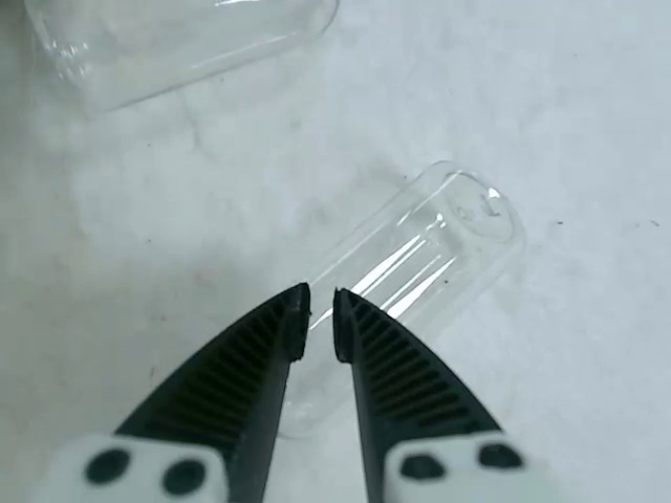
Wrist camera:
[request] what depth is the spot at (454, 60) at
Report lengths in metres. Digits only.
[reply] 0.19
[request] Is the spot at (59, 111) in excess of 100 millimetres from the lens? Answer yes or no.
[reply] yes
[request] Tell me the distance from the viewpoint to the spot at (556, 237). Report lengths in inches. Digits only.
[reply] 7
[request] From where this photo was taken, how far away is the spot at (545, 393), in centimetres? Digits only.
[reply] 17
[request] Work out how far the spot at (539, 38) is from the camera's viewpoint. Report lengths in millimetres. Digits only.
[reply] 200
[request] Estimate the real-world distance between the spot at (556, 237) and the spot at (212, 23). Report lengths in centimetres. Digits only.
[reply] 16
